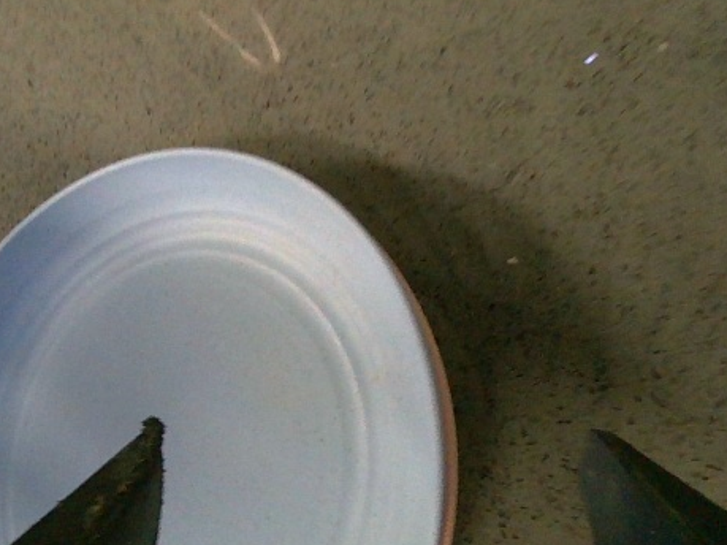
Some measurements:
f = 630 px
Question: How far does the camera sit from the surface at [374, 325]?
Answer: Around 19 centimetres.

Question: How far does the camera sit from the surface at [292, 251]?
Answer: Around 22 centimetres.

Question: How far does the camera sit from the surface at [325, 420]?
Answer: Around 20 centimetres.

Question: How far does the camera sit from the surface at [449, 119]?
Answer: Around 24 centimetres.

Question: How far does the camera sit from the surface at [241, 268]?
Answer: Around 23 centimetres.

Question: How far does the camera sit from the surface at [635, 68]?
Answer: Around 23 centimetres.

